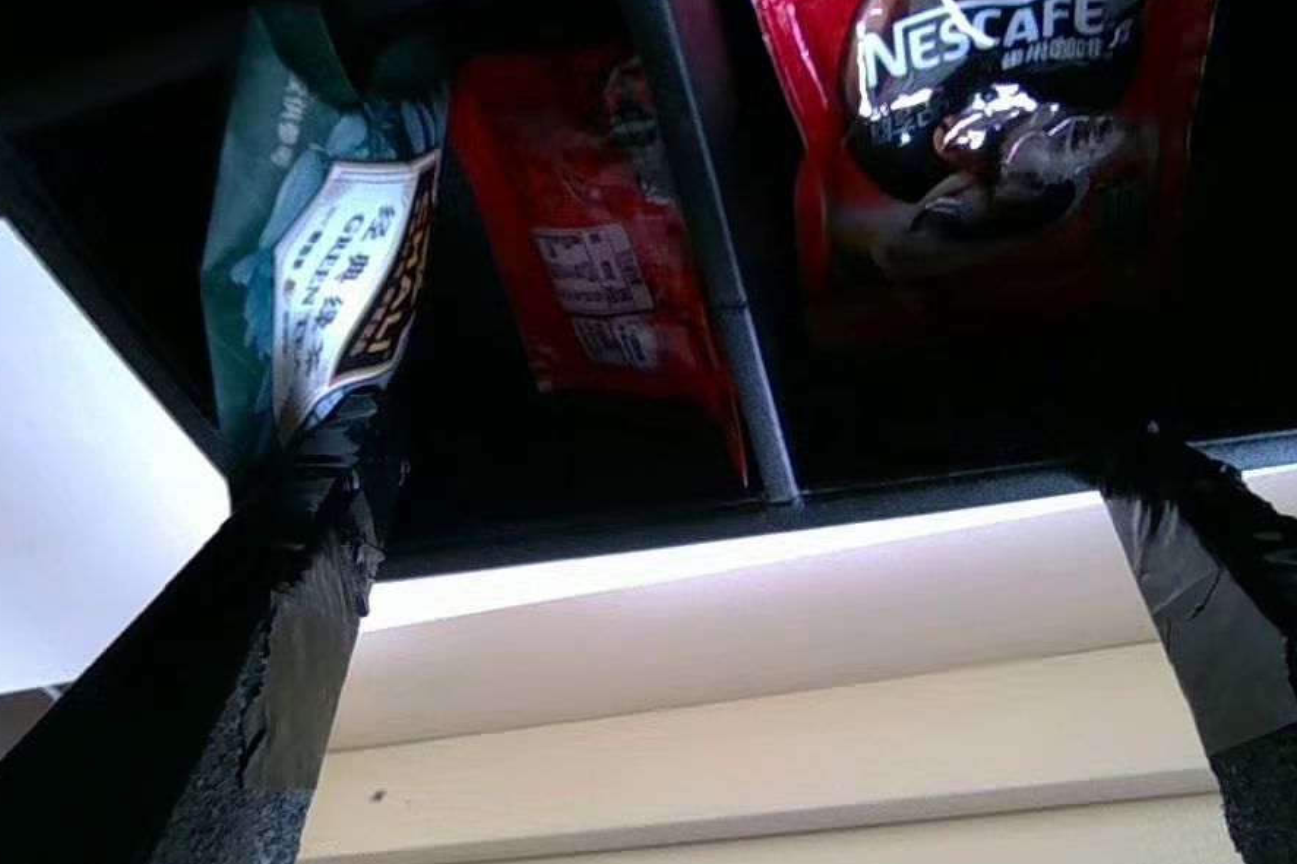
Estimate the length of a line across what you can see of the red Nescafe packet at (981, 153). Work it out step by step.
True span ≈ 5.7 cm
Opposite edges: (806, 153), (1186, 153)
Span in the image = 1186 - 806 = 380 px
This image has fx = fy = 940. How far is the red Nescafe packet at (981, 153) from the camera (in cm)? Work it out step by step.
Distance = focal length · true span / span in the image = 940 · 5.7 / 380 = 14.1 cm
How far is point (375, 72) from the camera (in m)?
0.134
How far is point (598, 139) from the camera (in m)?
0.146
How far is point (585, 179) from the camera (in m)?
0.150
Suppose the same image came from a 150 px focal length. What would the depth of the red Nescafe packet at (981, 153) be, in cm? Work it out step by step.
Distance = focal length · true span / span in the image = 150 · 5.7 / 380 = 2.2 cm
